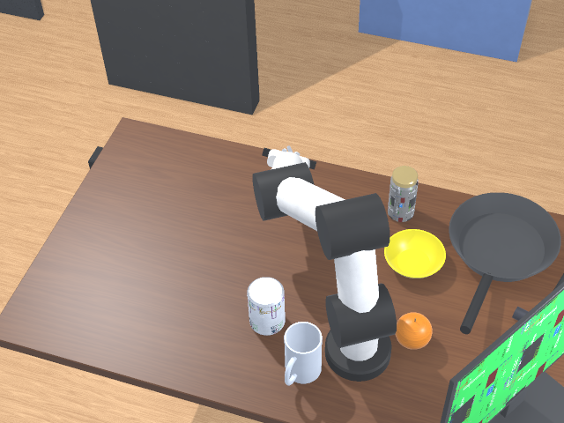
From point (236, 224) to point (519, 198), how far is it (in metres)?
0.639

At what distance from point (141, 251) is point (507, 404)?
2.813ft

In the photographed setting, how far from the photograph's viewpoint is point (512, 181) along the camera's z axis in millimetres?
3317

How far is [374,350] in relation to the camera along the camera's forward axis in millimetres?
1836

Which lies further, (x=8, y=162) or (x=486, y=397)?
(x=8, y=162)

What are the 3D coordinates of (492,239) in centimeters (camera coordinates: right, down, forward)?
(46.6, 6.2, 207.0)

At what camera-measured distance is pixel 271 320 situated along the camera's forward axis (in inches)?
74.08

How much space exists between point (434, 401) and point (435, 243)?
0.372 m

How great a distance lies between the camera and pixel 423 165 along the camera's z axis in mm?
3378

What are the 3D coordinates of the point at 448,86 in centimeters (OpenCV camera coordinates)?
(65.1, -48.6, 364.3)

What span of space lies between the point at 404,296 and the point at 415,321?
0.430 ft

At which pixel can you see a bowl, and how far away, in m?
[415, 253], 2.049 m

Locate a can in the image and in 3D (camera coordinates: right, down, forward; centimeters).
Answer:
[266, 306], at (-3.0, 18.7, 184.3)

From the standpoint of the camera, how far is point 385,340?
1.871m

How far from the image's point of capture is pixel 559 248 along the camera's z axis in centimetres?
199.7

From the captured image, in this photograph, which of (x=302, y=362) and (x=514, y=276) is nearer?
(x=302, y=362)

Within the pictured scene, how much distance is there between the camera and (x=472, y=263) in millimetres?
2029

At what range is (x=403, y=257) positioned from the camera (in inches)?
80.41

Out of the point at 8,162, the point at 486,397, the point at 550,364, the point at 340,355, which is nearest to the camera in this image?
the point at 486,397
